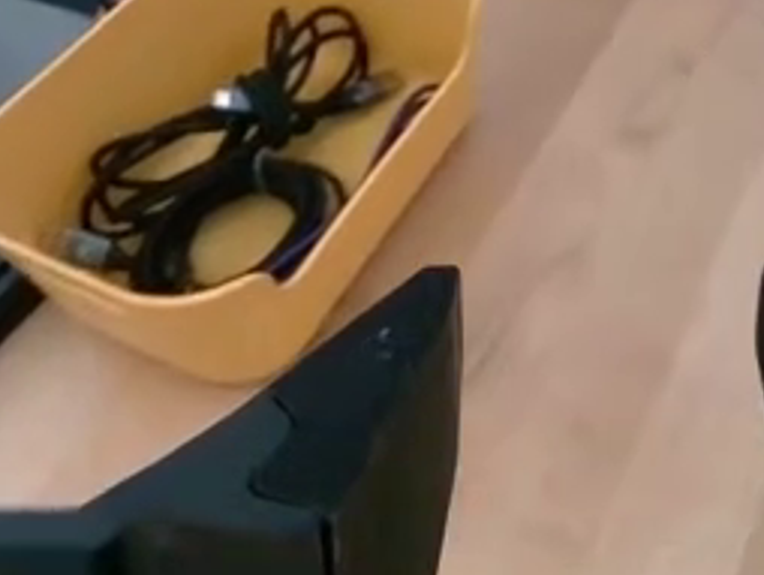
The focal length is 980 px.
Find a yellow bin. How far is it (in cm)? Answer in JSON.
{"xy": [166, 49], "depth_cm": 43.9}
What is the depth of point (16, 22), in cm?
195.8
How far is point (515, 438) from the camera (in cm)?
35.5
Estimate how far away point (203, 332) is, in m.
0.334
